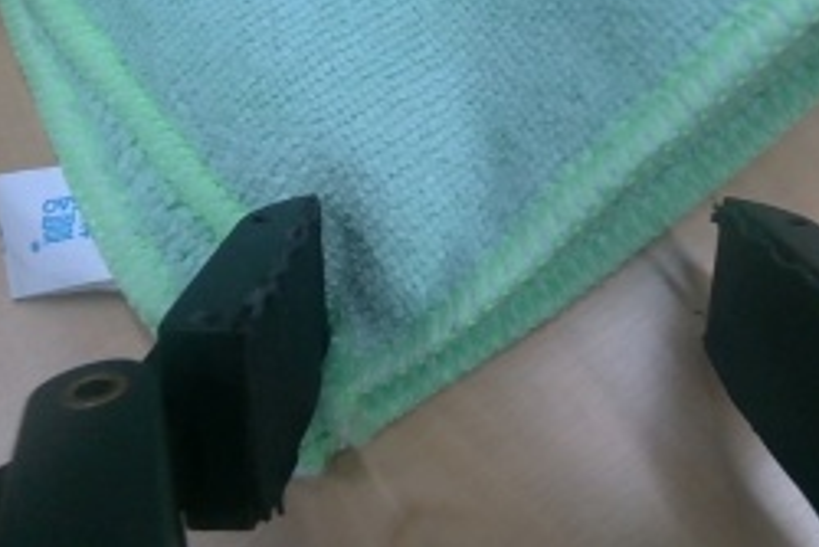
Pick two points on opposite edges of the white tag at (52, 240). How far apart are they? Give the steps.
Physical size ≈ 2.1 cm
Edges: (41, 171), (62, 294)
Apparent size = √((62 - 41)² + (294 - 171)²) = 125 px
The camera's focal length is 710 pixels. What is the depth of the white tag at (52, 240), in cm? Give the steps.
Distance from the camera = focal length × physical size / apparent size = 710 × 2.1 / 125 = 11.9 cm
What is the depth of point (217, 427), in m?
0.065
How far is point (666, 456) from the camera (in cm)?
10.1
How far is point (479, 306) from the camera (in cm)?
8.9
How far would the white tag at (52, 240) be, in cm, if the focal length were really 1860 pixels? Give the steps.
Distance from the camera = focal length × physical size / apparent size = 1860 × 2.1 / 125 = 31.2 cm
